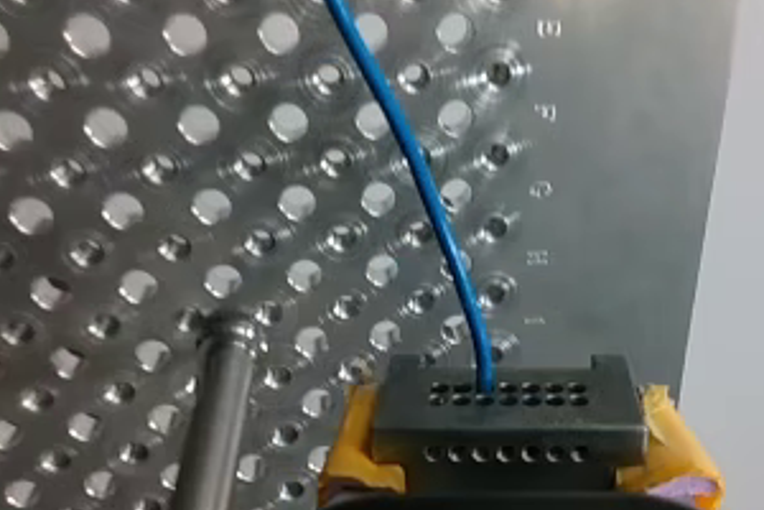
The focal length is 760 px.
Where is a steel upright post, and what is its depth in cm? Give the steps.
Pixel: (212, 437)
Edges: (185, 449), (235, 459)
Size in pixels = sqrt((235 - 185)^2 + (459 - 449)^2) = 51 px
Actual size: about 1.0 cm
Distance from the camera = focal length * actual size / size in pixels = 760 * 1.0 / 51 = 14.9 cm
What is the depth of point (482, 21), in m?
0.181
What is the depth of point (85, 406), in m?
0.203
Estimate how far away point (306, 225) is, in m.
0.194
